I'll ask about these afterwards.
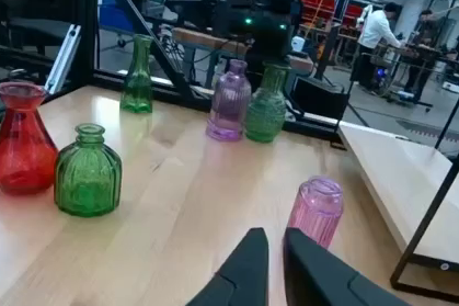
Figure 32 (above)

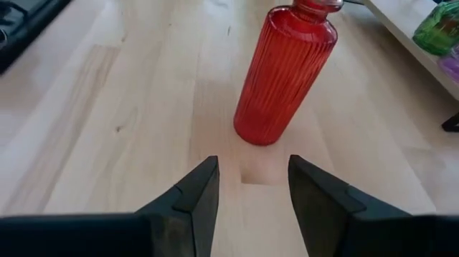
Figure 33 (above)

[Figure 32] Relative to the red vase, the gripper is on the right.
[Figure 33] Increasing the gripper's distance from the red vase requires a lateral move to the left.
